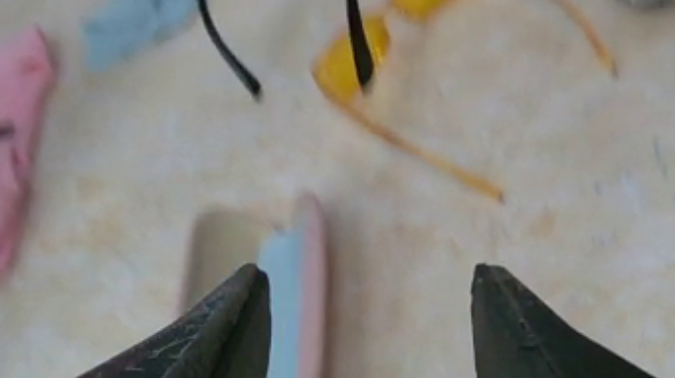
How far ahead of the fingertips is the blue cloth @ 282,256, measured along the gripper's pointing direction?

About 190 millimeters.

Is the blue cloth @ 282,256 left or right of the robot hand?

Left.

